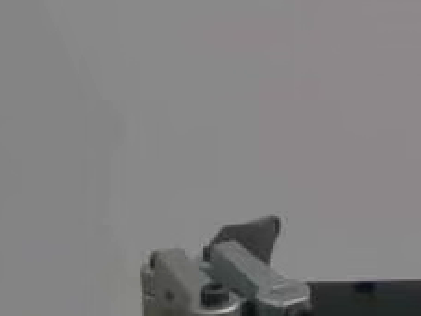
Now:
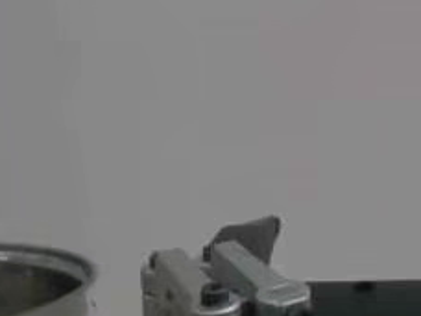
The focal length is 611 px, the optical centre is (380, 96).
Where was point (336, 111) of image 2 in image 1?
[381, 176]
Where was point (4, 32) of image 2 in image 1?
[49, 107]
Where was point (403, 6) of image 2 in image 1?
out of view
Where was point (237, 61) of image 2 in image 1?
[278, 128]
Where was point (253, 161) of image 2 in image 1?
[298, 229]
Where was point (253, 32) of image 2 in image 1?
[293, 97]
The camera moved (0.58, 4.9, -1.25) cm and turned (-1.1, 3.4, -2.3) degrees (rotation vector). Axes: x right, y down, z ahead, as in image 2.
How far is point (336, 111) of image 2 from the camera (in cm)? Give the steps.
In image 1: (381, 176)
Lens distortion: small
Without the rotation = (381, 176) rotated by (1.1, -3.4, 2.3) degrees = (342, 163)
Disparity in y = 163 - 111 = 52 px
Pixels from centre = 163 - 96 = 67 px
Depth = (focal length * move down - pixels from centre * move ahead) / disparity = (611 * 4.9 - 67 * (-1.25)) / 52 = (2993.9 - (-83.75)) / 52 = 3077.65 / 52 = 59.2 cm
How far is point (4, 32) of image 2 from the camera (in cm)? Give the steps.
In image 1: (49, 107)
Lens distortion: too large to triangulate
Estimated depth ≈ 61.1 cm
